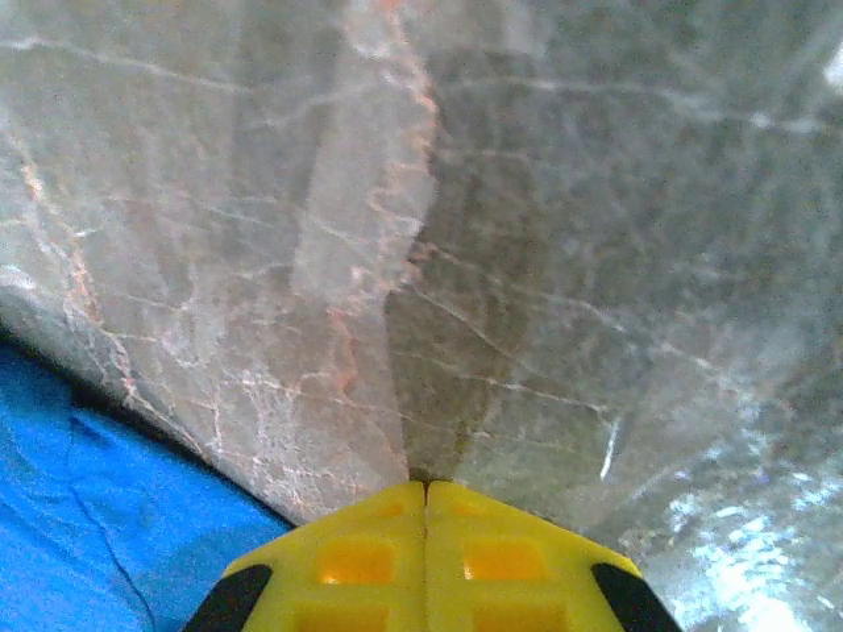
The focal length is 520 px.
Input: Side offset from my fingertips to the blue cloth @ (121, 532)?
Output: 86 millimeters to the left
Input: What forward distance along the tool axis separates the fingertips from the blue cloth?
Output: 33 millimeters
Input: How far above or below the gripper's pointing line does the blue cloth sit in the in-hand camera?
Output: 46 millimeters down
